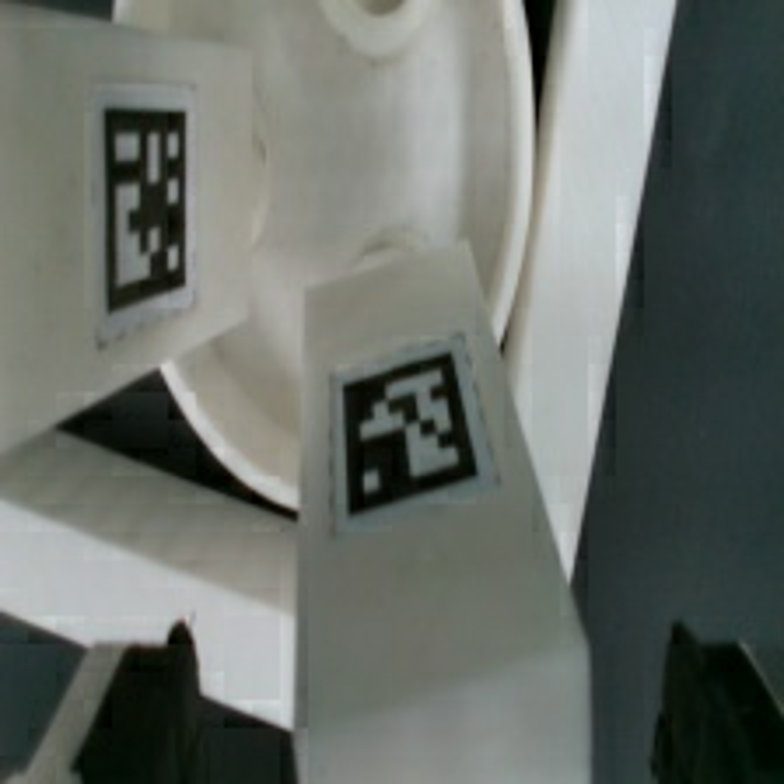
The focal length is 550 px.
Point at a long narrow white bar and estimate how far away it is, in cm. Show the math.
Pixel: (607, 61)
Endpoints: (527, 271), (620, 286)
Span in the image = sqrt((620 - 527)^2 + (286 - 271)^2) = 94 px
Real span: about 2.2 cm
Distance = focal length * real span / span in the image = 550 * 2.2 / 94 = 12.9 cm
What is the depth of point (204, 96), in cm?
12.6
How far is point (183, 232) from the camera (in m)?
0.122
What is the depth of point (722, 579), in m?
0.171
